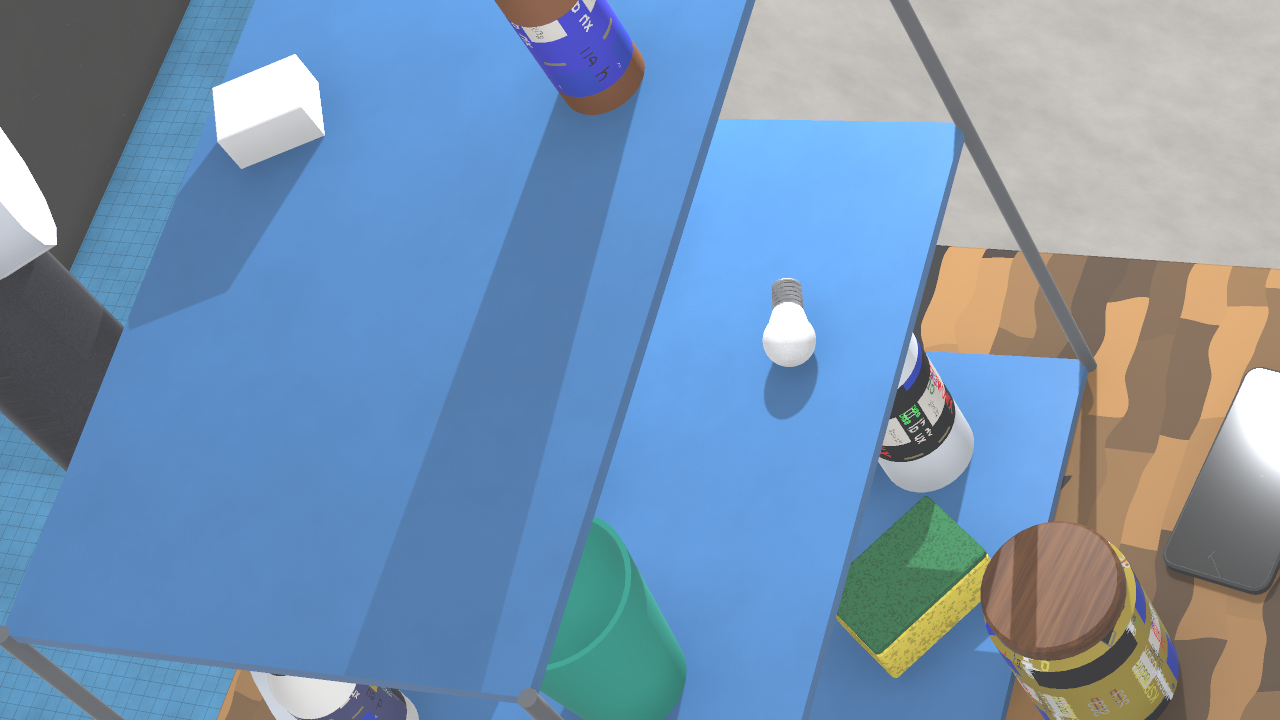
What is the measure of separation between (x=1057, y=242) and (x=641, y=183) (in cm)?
111.2

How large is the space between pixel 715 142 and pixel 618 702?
1.222 feet

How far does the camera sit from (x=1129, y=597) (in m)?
1.64

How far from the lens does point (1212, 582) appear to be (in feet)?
5.71

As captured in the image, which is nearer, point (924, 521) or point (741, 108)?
point (924, 521)

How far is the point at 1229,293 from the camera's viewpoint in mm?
1838

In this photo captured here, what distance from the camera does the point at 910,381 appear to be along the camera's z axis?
1751 mm

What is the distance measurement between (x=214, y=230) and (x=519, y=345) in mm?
197

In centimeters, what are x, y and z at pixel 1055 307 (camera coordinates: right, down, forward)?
(25.1, -3.2, 178.7)

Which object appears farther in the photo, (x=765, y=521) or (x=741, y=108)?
(x=741, y=108)

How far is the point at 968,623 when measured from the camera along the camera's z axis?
1.78 metres

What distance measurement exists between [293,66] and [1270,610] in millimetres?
667

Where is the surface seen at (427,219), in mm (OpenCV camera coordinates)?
(-100, -66, 1395)

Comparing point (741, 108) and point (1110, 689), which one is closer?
point (1110, 689)

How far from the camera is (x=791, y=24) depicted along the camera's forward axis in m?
2.25

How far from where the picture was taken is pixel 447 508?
1.30 metres

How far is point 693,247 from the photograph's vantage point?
166.8cm

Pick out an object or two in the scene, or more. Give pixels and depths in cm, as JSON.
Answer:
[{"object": "bulb", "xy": [788, 326], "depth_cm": 157.9}, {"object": "sponge", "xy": [912, 586], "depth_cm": 176.2}]
